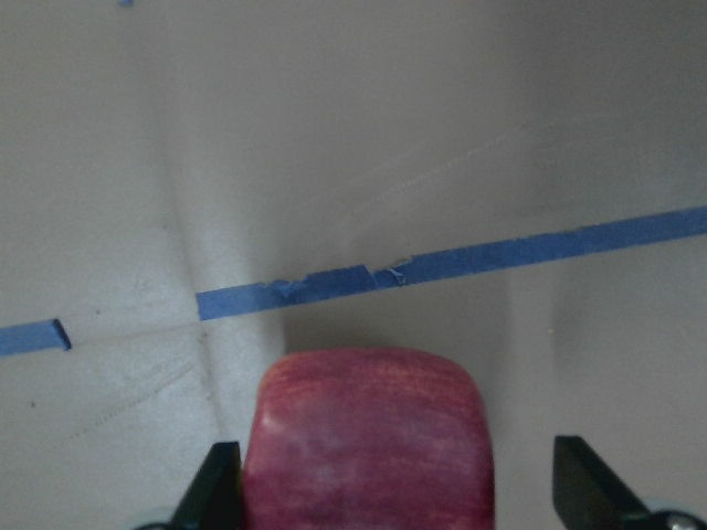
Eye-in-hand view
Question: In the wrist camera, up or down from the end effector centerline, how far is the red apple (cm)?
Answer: 1.5 up

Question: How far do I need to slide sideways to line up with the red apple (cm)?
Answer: 0.8 left

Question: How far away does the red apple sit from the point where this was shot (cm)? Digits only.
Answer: 13.4

